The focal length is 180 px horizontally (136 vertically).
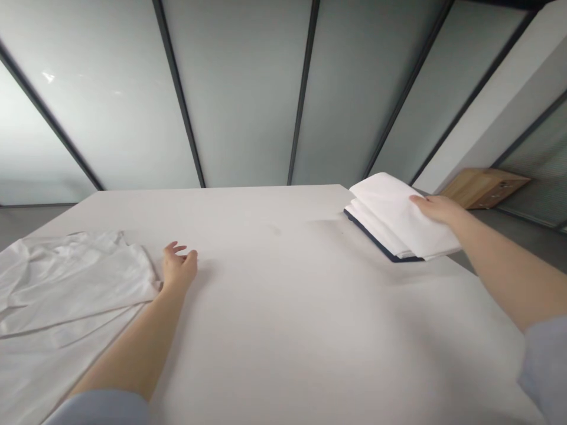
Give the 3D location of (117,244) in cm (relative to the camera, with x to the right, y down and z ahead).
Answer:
(-47.0, 11.8, 49.2)

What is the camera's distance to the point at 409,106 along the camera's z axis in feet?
6.150

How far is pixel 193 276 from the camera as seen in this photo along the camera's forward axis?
0.382 metres

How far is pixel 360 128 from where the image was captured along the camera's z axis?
6.322 ft

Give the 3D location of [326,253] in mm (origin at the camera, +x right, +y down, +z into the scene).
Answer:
(124, 156, 539)

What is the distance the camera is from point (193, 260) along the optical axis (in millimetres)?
396

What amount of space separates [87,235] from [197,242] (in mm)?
330

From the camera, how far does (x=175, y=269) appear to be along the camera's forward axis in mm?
361

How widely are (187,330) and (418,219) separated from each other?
56.7cm

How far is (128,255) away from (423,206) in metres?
0.737

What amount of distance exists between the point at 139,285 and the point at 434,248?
2.105 ft

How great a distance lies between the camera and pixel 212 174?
1.935 metres

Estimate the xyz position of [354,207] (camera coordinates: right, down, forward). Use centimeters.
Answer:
(25.8, -2.3, 68.8)

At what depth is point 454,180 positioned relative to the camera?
8.492ft

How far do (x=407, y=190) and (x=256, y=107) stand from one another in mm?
1660

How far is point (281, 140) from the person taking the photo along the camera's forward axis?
1.836 metres

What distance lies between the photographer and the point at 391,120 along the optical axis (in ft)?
6.412
